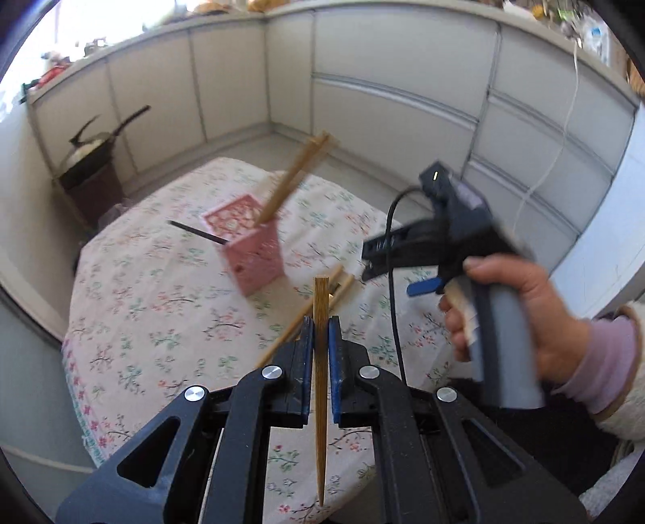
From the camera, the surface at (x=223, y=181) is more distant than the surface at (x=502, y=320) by 37.2 centimetres.
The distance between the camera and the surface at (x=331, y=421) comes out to 22.5 centimetres.
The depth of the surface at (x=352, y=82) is 75.6 centimetres.
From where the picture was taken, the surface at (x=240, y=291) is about 31.6 centimetres away.
